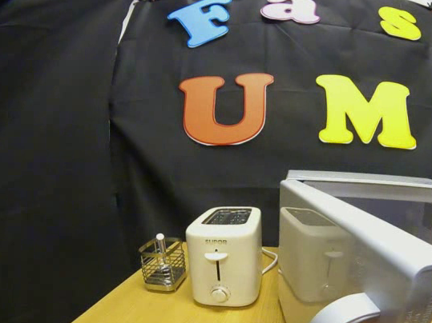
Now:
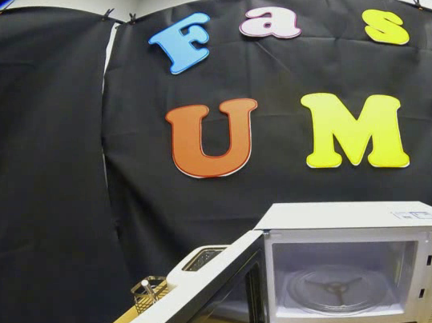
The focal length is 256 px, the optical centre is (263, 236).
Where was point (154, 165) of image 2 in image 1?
[162, 131]
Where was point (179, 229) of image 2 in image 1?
[183, 196]
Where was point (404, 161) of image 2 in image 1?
[411, 143]
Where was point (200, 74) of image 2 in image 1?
[218, 49]
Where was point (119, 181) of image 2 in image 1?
[122, 147]
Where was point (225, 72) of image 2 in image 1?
[243, 49]
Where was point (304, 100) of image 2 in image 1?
[319, 80]
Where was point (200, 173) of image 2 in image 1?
[211, 140]
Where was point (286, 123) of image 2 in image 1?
[300, 99]
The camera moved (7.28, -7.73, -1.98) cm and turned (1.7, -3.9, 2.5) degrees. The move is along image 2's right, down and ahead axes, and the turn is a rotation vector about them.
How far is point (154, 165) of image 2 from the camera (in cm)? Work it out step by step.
In image 1: (162, 131)
Lens distortion: too large to triangulate
Depth ≈ 75.5 cm
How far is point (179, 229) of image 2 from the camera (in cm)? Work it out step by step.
In image 1: (183, 196)
Lens distortion: too large to triangulate
Depth ≈ 80.7 cm
